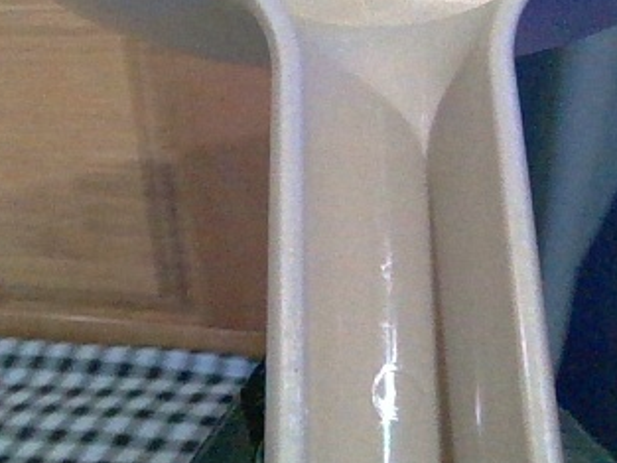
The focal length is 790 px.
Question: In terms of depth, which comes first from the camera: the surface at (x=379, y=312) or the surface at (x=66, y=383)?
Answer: the surface at (x=379, y=312)

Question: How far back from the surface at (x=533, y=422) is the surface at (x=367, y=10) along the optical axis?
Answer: 0.096 m

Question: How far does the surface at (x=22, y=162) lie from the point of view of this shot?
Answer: 0.603 m

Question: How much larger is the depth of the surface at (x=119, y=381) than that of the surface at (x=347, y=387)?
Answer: 0.507 m

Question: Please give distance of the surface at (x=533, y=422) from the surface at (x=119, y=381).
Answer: 0.557 m

